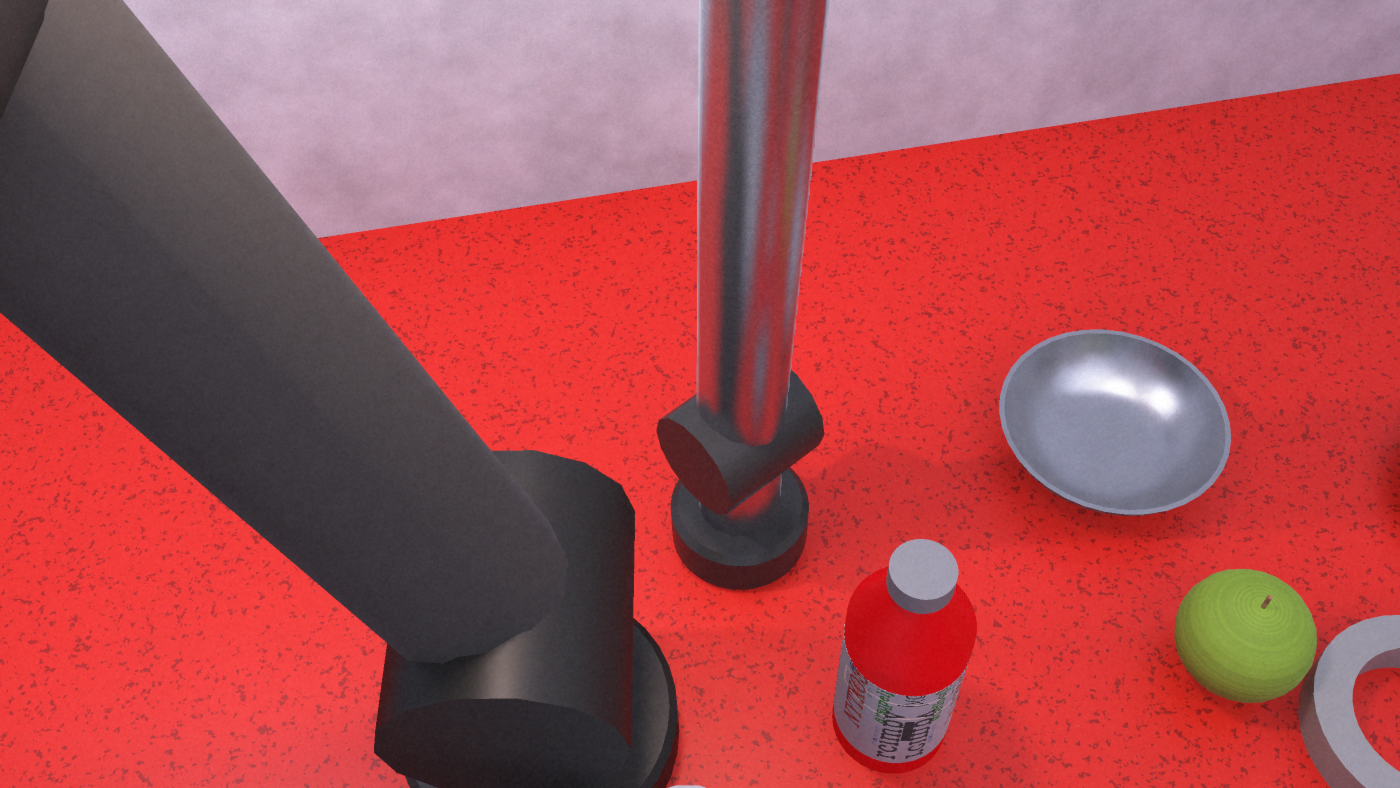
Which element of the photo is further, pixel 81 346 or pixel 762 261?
pixel 762 261

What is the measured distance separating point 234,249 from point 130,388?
0.173 ft

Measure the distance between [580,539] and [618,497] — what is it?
40 mm

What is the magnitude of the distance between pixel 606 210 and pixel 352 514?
0.514 meters

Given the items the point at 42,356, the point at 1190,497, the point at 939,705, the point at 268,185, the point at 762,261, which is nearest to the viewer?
the point at 268,185

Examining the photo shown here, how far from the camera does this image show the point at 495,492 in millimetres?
520

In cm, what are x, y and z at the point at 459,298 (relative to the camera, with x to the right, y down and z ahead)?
(-16.0, -6.3, 89.7)

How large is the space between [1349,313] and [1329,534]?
0.572 ft

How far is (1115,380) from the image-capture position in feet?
2.731

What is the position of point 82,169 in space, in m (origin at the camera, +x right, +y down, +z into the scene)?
(-0.156, -0.057, 0.341)

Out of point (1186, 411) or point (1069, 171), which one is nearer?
point (1186, 411)

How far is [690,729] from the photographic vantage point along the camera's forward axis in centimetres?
71.5

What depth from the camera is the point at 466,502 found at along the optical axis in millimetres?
498

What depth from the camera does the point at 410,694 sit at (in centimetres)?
54.4

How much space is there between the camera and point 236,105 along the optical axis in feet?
2.726

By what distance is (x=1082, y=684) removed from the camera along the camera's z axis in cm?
72.5

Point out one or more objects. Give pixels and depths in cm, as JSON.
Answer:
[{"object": "bowl", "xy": [1114, 422], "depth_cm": 82.2}]

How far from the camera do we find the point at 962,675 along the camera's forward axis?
0.631 m
